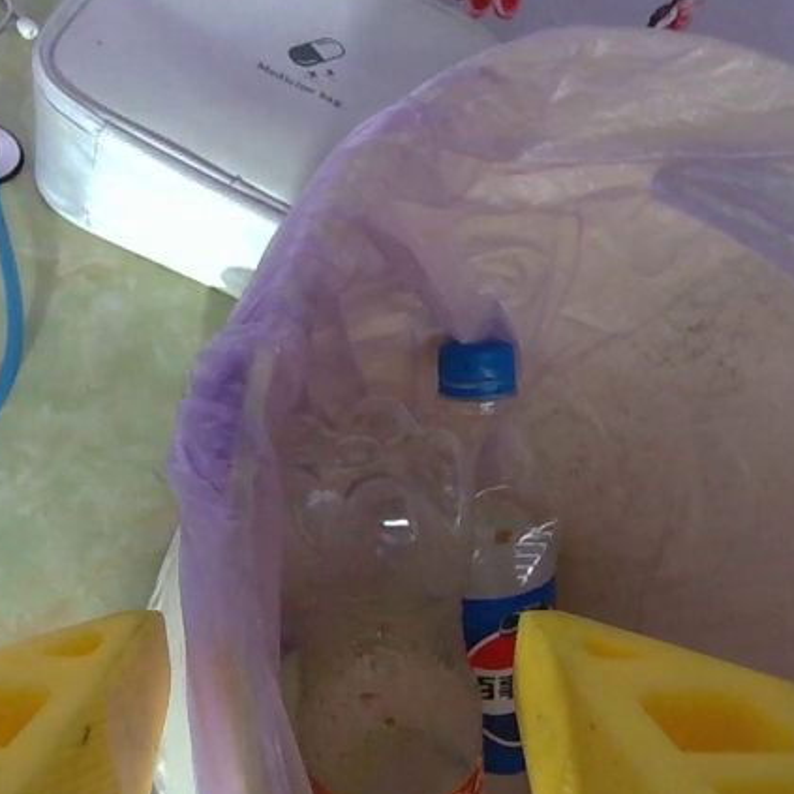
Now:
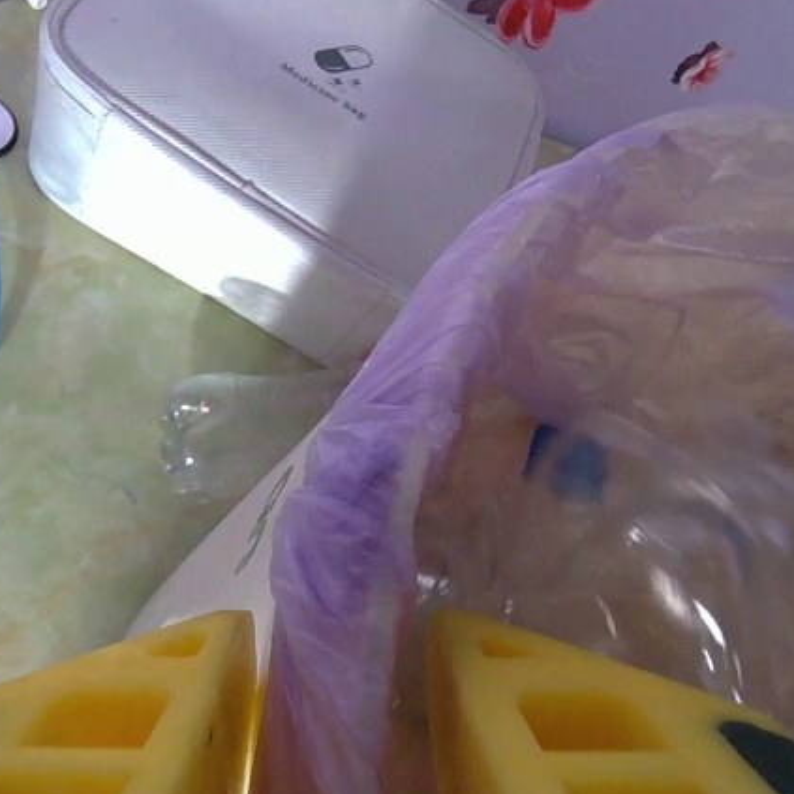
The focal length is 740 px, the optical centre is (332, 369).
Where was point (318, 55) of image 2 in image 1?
[292, 51]
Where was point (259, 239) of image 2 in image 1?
[253, 229]
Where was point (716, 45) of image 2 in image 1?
out of view
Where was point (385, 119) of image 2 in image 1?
[361, 104]
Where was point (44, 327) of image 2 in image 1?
[65, 332]
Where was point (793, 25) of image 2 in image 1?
out of view
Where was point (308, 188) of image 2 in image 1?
[292, 177]
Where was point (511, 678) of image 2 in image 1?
on the gripper
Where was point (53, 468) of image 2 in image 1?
[86, 458]
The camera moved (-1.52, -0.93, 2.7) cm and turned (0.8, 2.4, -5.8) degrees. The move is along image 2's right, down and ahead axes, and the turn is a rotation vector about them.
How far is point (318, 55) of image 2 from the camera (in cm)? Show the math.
In image 1: (292, 51)
Lens distortion: small
With the camera's turn undone = (292, 51) rotated by (-0.8, -2.4, 5.8) degrees = (293, 58)
Shift in x = 293 − 318 = -25 px
Pixels from centre = 293 − 332 = -39 px
Depth = (focal length × move right − pixels from centre × move ahead) ÷ shift = (740 × (-1.52) − (-39) × 2.7) ÷ (-25) = (-1124.8 − (-105.3)) ÷ (-25) = -1019.5 ÷ (-25) = 40.8 cm
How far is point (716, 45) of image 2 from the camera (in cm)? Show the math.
In image 1: out of view, so can't triangulate
Depth by eye ≈ 56.2 cm
